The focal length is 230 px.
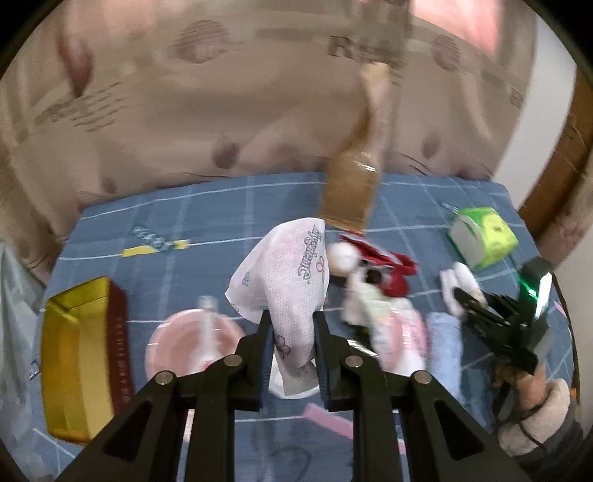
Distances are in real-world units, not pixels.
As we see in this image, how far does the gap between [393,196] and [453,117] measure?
0.25m

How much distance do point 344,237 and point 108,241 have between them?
0.43m

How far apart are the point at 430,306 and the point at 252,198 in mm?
342

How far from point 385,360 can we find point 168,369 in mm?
209

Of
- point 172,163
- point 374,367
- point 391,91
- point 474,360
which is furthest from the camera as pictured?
point 172,163

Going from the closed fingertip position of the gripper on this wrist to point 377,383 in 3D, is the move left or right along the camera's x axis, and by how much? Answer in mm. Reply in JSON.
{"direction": "right", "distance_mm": 27}

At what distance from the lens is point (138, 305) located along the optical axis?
274mm

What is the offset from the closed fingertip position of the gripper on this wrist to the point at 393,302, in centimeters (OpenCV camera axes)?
(10.1, 1.1, 7.6)

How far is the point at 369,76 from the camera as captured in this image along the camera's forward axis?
0.577 ft

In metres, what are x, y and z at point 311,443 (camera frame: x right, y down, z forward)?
(0.020, 0.197, 0.179)

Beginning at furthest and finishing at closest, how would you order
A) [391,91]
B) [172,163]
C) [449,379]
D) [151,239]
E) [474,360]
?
[172,163] → [151,239] → [391,91] → [474,360] → [449,379]

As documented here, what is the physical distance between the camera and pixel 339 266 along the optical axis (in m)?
0.25

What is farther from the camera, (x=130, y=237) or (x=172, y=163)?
(x=172, y=163)

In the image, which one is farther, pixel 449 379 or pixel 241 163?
pixel 241 163

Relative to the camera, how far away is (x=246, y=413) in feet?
0.65

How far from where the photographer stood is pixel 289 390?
12.1 cm

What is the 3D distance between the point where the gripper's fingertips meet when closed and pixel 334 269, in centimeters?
13.9

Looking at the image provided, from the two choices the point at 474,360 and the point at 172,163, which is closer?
the point at 474,360

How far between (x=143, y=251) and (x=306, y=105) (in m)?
0.38

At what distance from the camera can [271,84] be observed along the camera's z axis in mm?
293

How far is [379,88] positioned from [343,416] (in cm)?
38.0

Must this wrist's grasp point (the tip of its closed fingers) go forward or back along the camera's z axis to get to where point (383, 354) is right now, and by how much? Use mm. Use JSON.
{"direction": "forward", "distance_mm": 54}

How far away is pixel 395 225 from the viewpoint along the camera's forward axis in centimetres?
36.4

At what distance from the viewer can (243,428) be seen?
188mm

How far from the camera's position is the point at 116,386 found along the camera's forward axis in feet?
0.56

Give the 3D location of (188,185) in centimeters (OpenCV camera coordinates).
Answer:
(-22.0, -14.9, 42.7)

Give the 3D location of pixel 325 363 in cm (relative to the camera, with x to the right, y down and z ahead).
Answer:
(1.2, 3.9, 7.6)
